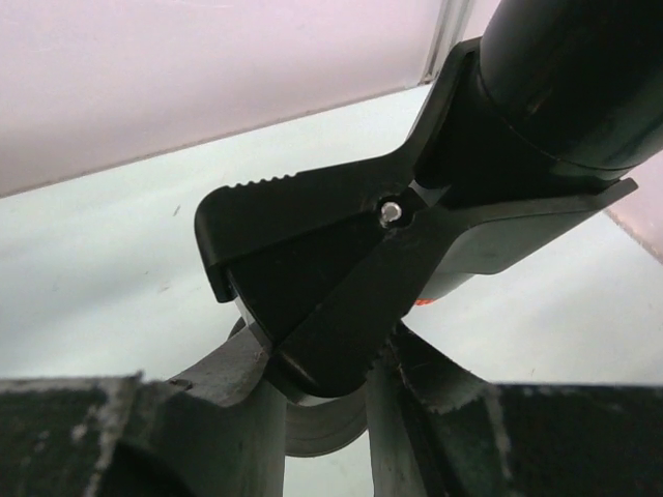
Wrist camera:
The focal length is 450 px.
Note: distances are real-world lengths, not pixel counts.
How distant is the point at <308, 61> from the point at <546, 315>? Best guess: 16.3 inches.
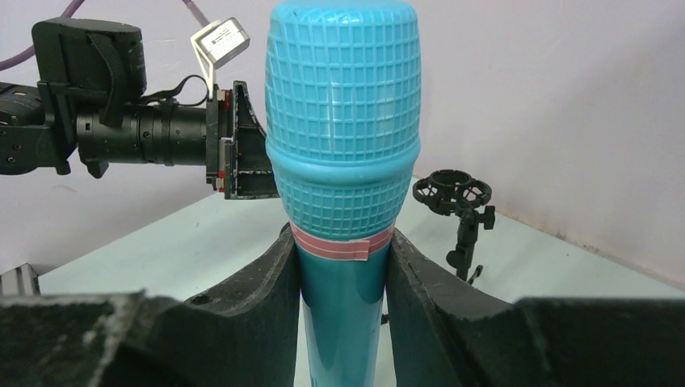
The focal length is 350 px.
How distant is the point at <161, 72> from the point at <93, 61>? Best guess: 19.2 inches.
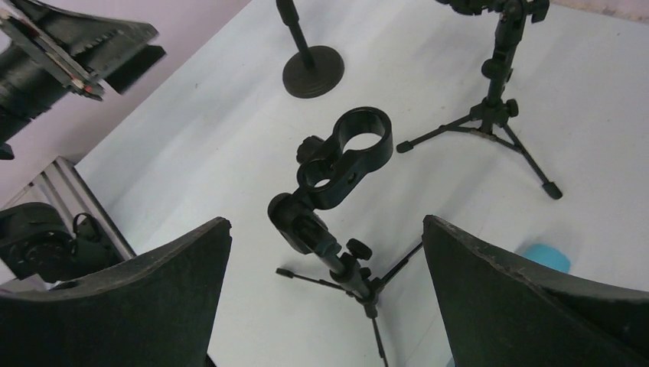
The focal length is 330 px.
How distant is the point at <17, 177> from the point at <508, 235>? Best guess: 33.9 inches.
